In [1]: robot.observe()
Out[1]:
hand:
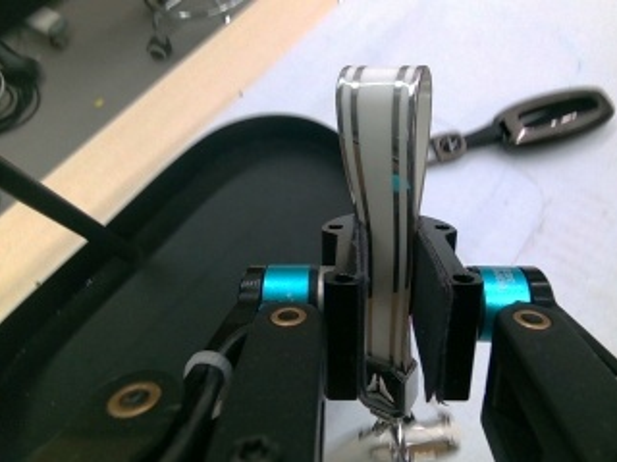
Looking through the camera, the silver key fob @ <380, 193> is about 9cm away.
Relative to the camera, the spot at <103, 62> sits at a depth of 126cm.
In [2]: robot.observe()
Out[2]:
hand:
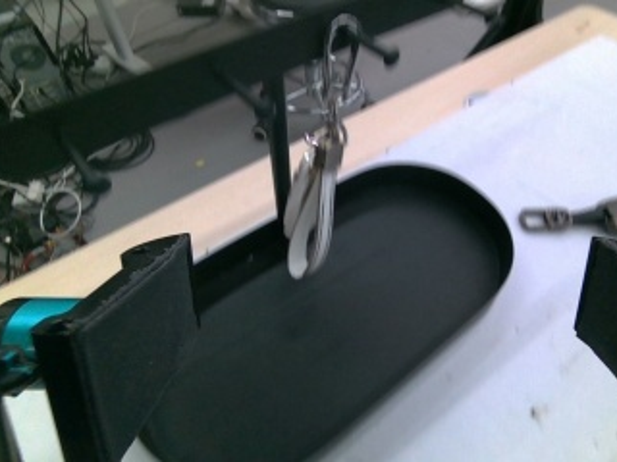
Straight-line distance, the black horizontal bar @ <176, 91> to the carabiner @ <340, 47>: 8cm.
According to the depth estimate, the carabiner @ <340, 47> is 21cm from the camera.
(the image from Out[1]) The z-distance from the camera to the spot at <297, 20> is 39cm.
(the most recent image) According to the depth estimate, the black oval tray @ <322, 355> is 29cm from the camera.
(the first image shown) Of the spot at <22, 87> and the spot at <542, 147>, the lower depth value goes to the spot at <542, 147>.
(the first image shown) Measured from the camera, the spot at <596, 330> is 24cm away.
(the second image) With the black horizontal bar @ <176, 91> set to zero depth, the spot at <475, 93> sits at 32cm.
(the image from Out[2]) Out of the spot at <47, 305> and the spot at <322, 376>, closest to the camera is the spot at <47, 305>.
